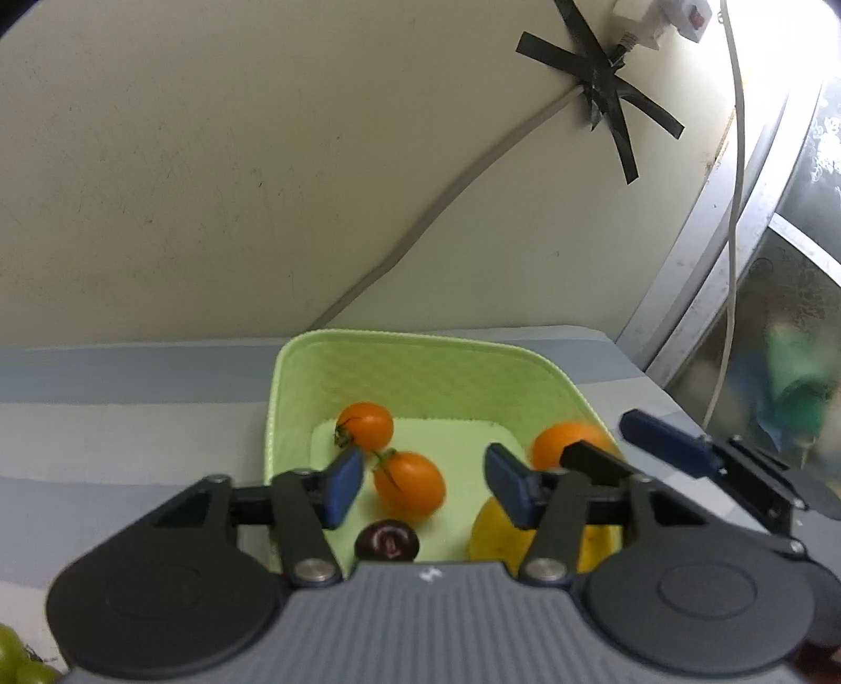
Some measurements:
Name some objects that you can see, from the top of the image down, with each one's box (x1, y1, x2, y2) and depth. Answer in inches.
- black tape: [516, 0, 684, 184], 9.4 in
- light green plastic basket: [265, 330, 604, 571], 9.9 in
- orange cherry tomato: [334, 402, 394, 452], 7.6 in
- orange cherry tomato: [373, 452, 446, 521], 6.7 in

